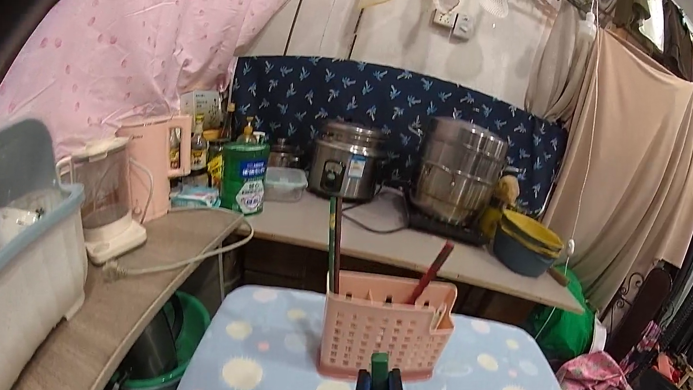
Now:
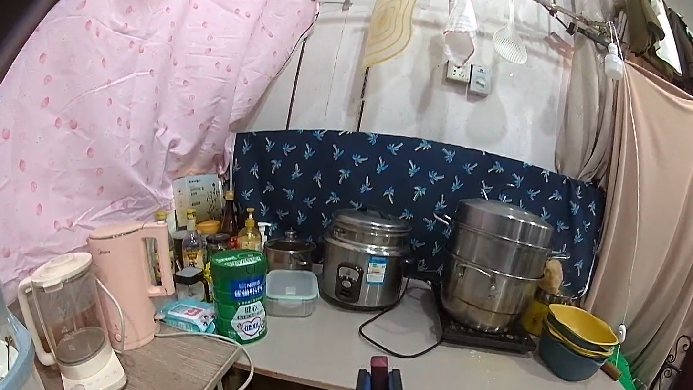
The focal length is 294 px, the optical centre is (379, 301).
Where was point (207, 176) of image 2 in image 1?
[210, 93]
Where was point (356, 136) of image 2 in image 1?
[347, 63]
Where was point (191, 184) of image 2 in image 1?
[197, 97]
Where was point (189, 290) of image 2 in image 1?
[194, 182]
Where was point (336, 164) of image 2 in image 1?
[327, 85]
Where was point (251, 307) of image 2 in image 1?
[254, 184]
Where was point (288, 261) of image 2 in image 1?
[280, 161]
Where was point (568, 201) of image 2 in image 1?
[531, 134]
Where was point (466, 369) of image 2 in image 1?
[428, 247]
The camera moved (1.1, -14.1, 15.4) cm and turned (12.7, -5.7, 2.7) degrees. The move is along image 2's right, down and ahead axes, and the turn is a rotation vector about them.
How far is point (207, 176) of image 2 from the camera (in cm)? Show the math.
Match in image 1: (210, 93)
Lens distortion: too large to triangulate
Depth ~ 85.4 cm
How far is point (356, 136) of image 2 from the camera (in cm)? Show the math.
Match in image 1: (347, 63)
Lens distortion: too large to triangulate
Depth ~ 88.2 cm
